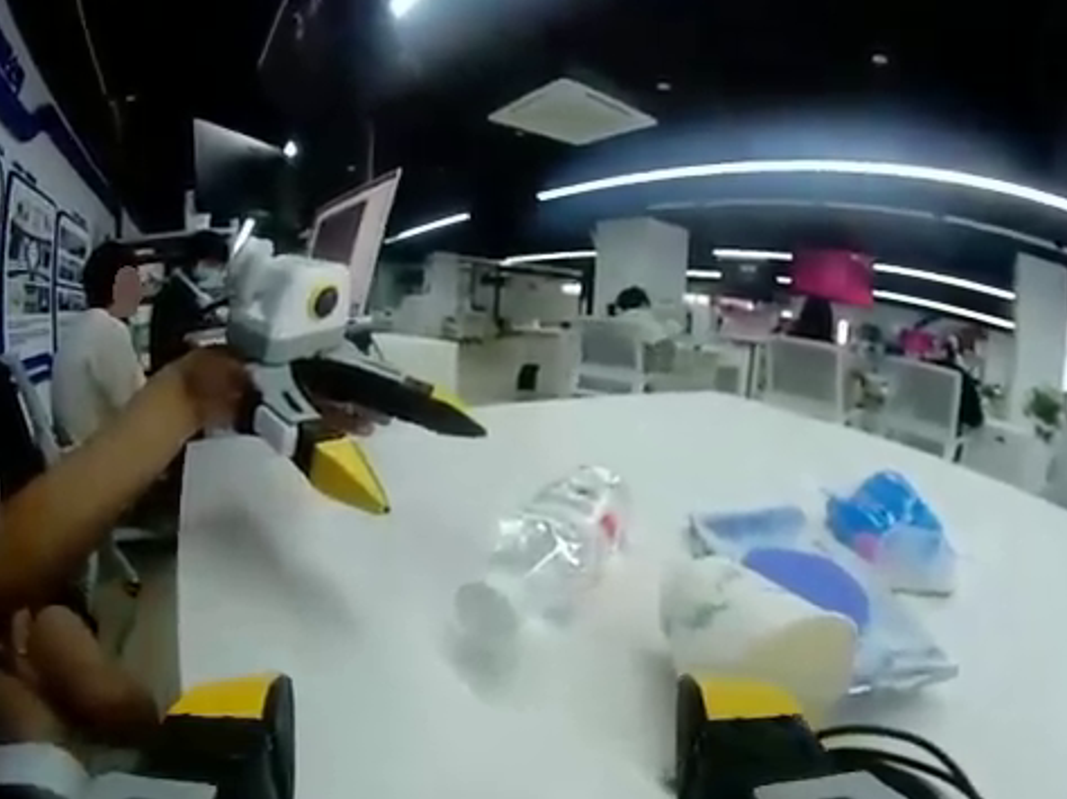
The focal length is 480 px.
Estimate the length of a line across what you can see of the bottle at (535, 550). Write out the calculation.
Actual span ≈ 6.0 cm
Edge pixels: (502, 520), (582, 593)
Apparent span = sqrt((582 - 502)^2 + (593 - 520)^2) = 108 px
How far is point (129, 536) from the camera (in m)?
1.598
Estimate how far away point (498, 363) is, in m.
4.842
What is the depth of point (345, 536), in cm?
33.5
